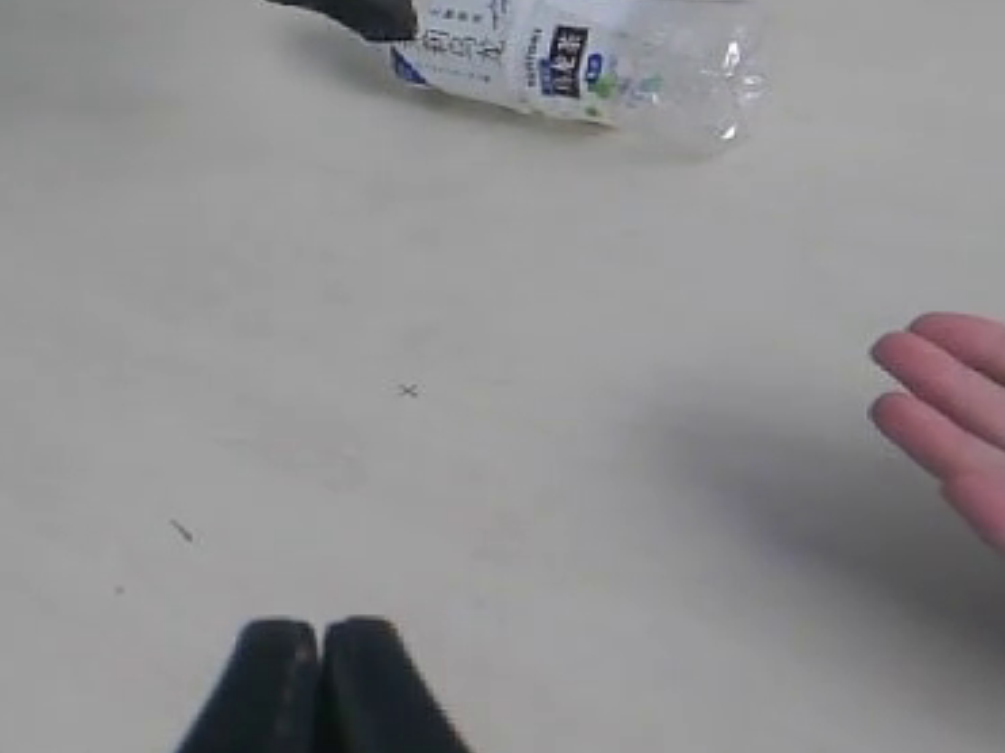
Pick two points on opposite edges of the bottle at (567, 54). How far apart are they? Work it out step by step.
Physical span ≈ 15.4 cm
Endpoints: (417, 33), (761, 82)
Span in pixels = sqrt((761 - 417)^2 + (82 - 33)^2) = 347 px
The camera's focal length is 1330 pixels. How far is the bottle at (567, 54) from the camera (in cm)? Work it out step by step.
Distance from the camera = focal length * physical span / span in pixels = 1330 * 15.4 / 347 = 59.0 cm
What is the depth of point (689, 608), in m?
0.44
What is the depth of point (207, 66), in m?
0.72
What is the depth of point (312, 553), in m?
0.48
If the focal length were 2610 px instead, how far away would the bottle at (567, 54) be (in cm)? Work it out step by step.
Distance from the camera = focal length * physical span / span in pixels = 2610 * 15.4 / 347 = 115.8 cm
